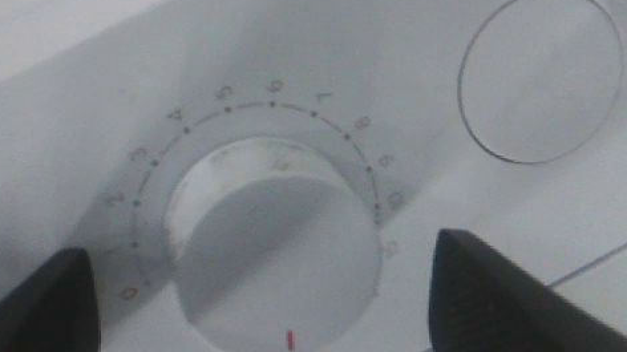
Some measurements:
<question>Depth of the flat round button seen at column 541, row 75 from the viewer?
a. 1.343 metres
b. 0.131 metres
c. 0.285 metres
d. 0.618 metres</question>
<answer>b</answer>
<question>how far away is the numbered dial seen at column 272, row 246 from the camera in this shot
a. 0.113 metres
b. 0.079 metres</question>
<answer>a</answer>
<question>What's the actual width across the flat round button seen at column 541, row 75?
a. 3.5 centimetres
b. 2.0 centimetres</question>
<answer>a</answer>
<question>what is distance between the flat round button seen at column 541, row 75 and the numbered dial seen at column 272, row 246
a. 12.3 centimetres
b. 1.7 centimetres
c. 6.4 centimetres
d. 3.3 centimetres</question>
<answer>c</answer>
